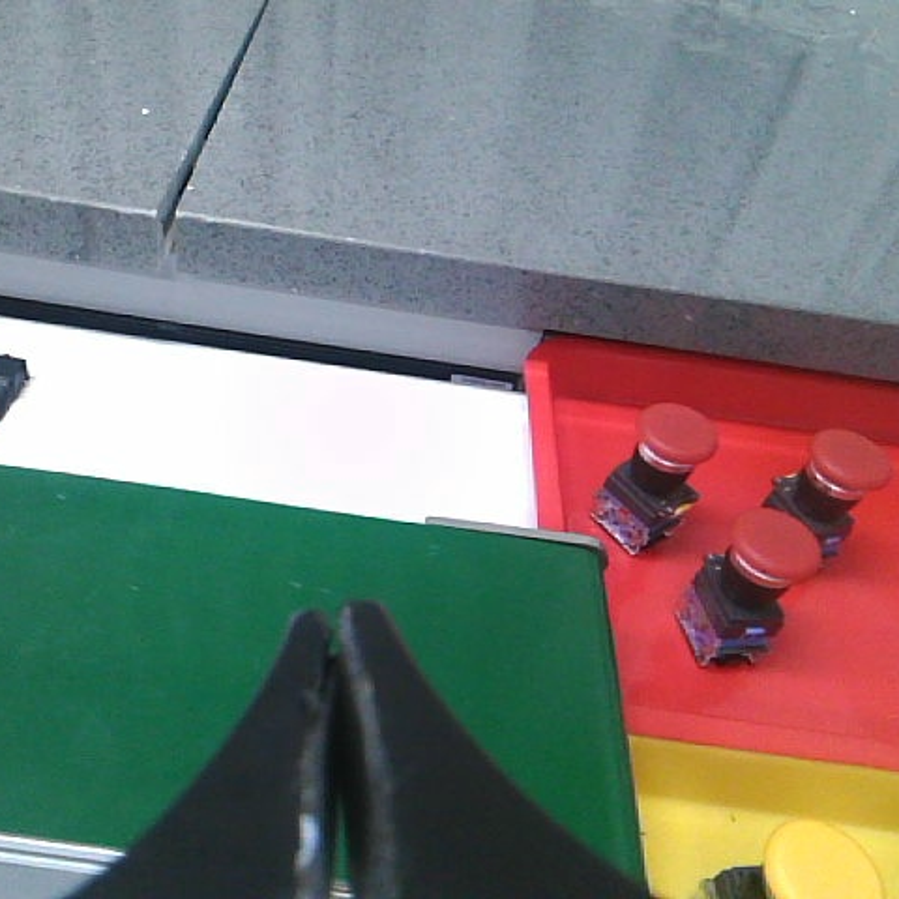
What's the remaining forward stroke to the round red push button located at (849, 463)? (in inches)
12.0 in

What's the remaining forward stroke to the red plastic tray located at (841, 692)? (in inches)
10.4 in

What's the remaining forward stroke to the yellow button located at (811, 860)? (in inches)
5.3 in

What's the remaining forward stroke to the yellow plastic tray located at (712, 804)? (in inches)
8.3 in

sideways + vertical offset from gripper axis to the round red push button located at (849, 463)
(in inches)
9.3 in right; 3.8 in down

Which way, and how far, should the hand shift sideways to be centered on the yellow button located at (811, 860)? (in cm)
15.0 cm right

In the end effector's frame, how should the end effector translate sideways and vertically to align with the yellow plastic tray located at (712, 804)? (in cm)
15.4 cm right; 21.1 cm down

